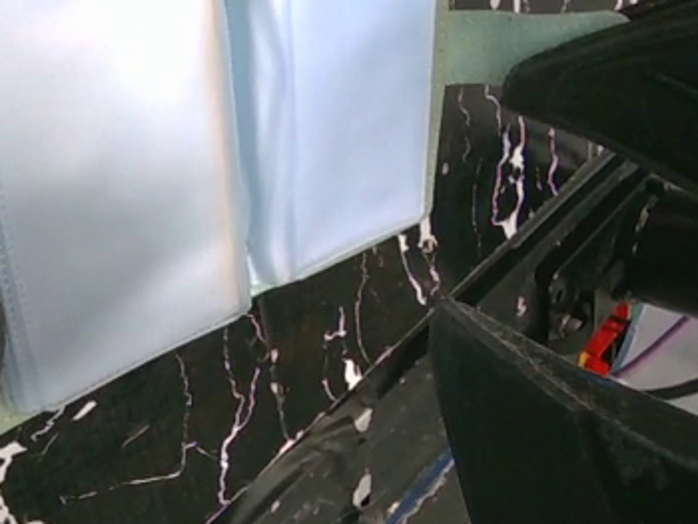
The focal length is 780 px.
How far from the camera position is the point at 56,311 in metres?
0.150

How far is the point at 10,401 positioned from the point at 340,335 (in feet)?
0.397

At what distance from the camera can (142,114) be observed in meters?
0.153

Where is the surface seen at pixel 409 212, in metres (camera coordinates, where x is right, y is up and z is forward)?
(0.017, 0.015, 0.233)

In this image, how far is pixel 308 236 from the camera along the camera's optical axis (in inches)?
8.02

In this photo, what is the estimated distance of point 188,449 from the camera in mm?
209

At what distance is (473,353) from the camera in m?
0.133

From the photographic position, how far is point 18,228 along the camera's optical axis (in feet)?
0.457

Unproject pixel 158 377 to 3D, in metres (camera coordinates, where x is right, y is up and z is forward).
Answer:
(-0.048, -0.029, 0.192)

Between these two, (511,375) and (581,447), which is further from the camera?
(511,375)

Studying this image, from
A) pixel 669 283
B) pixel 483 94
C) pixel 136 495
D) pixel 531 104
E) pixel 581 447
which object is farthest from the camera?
pixel 669 283

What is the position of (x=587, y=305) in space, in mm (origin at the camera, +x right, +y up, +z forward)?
(118, -22, 416)

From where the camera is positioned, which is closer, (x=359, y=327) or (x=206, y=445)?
(x=206, y=445)

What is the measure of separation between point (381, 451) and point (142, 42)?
0.201 metres

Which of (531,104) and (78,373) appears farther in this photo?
(531,104)

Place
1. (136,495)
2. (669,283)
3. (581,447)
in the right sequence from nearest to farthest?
1. (581,447)
2. (136,495)
3. (669,283)

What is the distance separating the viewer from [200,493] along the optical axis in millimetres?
219

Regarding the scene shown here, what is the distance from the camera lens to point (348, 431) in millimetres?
281

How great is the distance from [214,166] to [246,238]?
2.6 centimetres

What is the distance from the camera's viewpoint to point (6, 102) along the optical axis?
0.425ft

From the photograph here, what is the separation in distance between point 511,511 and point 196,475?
119 mm

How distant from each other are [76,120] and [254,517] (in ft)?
0.509

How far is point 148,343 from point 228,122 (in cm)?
5.3
